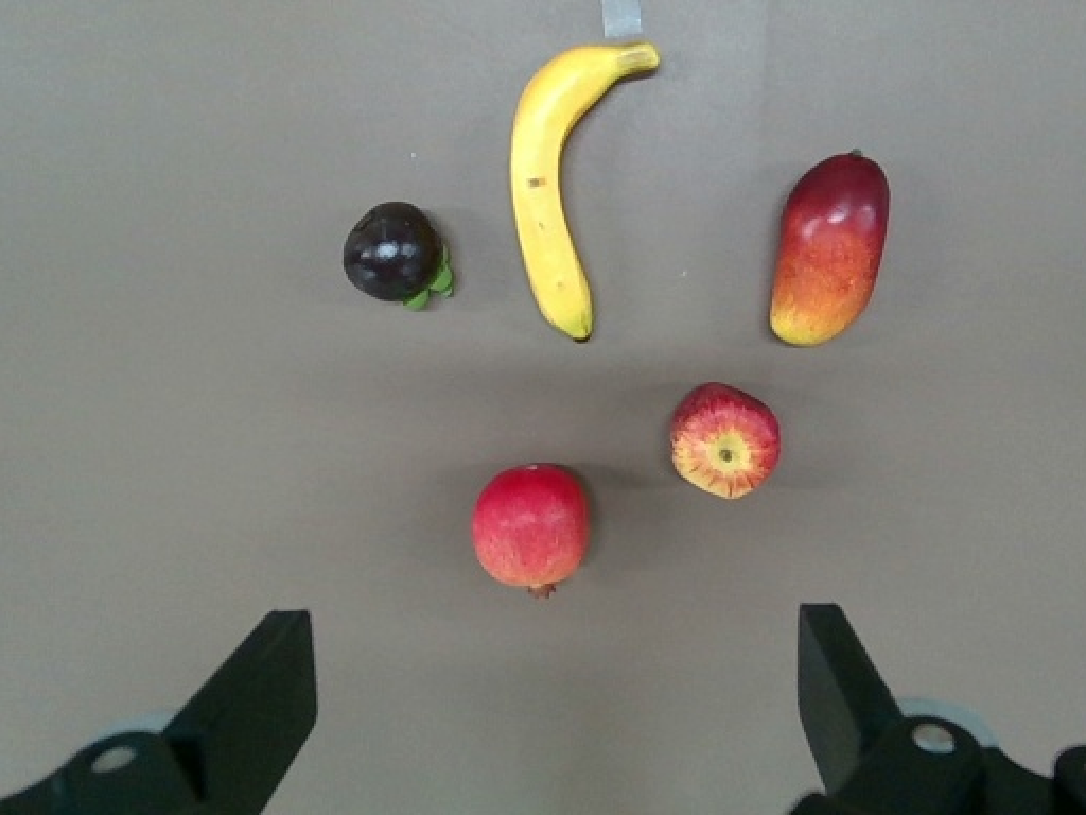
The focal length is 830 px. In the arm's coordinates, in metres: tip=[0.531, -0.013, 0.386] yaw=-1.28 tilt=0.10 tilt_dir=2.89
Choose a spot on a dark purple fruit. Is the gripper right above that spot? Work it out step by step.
Dark purple fruit: pixel (391, 251)
Where the gripper would land: (628, 305)
Offset right in the image ≈ -0.141 m
Offset up in the image ≈ 0.043 m
Image right, in the arm's axes = (cos(yaw), sin(yaw)) = (cos(-1.28), sin(-1.28)) = (0.287, -0.958)
Image up, in the arm's axes = (-sin(yaw), cos(yaw)) = (0.958, 0.287)
Move = offset right · image right + offset up · image up = -0.141 · (0.287, -0.958) + 0.043 · (0.958, 0.287) = (0.001, 0.147) m
Goal = tip + move = (0.531, -0.013) + (0.001, 0.147) = (0.532, 0.134) m
Length of the move = √(0.001² + 0.147²) = 0.147 m
Lined up (within 0.02 m)? 0.147 ≥ 0.02, so no
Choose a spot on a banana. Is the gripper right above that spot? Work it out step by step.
Banana: pixel (575, 77)
Where the gripper would land: (628, 305)
Offset right in the image ≈ -0.029 m
Offset up in the image ≈ 0.145 m
Image right, in the arm's axes = (cos(yaw), sin(yaw)) = (cos(-1.28), sin(-1.28)) = (0.287, -0.958)
Image up, in the arm's axes = (-sin(yaw), cos(yaw)) = (0.958, 0.287)
Move = offset right · image right + offset up · image up = -0.029 · (0.287, -0.958) + 0.145 · (0.958, 0.287) = (0.131, 0.069) m
Goal = tip + move = (0.531, -0.013) + (0.131, 0.069) = (0.662, 0.056) m
Length of the move = √(0.131² + 0.069²) = 0.148 m
Lined up (within 0.02 m)? 0.148 ≥ 0.02, so no
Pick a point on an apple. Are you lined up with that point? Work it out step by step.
Apple: pixel (726, 434)
Where the gripper would land: (628, 305)
Offset right in the image ≈ 0.062 m
Offset up in the image ≈ -0.072 m
Image right, in the arm's axes = (cos(yaw), sin(yaw)) = (cos(-1.28), sin(-1.28)) = (0.287, -0.958)
Image up, in the arm's axes = (-sin(yaw), cos(yaw)) = (0.958, 0.287)
Move = offset right · image right + offset up · image up = 0.062 · (0.287, -0.958) + (-0.072) · (0.958, 0.287) = (-0.051, -0.080) m
Goal = tip + move = (0.531, -0.013) + (-0.051, -0.080) = (0.480, -0.093) m
Length of the move = √((-0.051)² + (-0.080)²) = 0.095 m
Lined up (within 0.02 m)? 0.095 ≥ 0.02, so no
